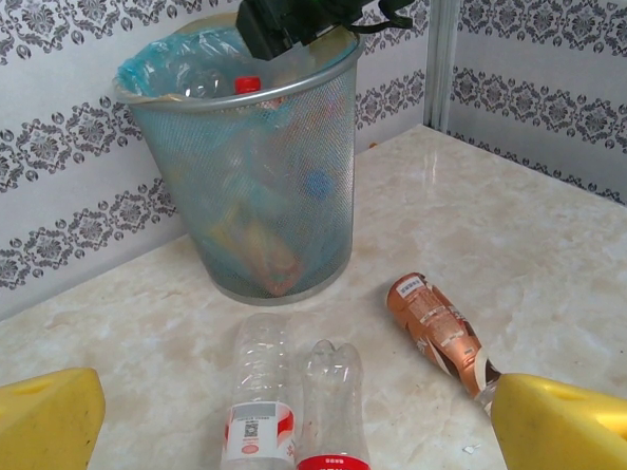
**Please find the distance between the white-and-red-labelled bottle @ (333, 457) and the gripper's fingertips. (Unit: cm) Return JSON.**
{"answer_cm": 27.0}

